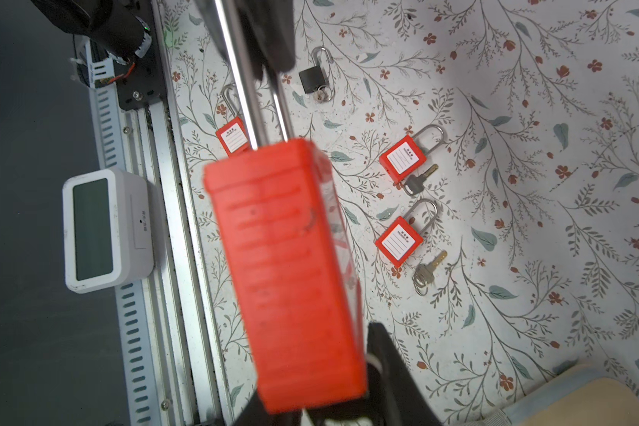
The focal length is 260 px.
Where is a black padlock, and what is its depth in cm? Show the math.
Location: (313, 79)
Opposite edges: (314, 96), (316, 47)
Span in pixels = √((316 − 314)² + (96 − 47)²) = 49 px
True span ≈ 7.1 cm
Distance = focal length × true span ÷ span in pixels = 260 × 7.1 ÷ 49 = 37.7 cm
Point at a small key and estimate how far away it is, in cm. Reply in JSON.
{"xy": [414, 183], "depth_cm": 33.0}
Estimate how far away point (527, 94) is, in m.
0.334
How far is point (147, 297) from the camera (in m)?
0.339
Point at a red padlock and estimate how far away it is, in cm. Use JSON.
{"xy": [232, 136], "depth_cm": 34.2}
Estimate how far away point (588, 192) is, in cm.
31.0
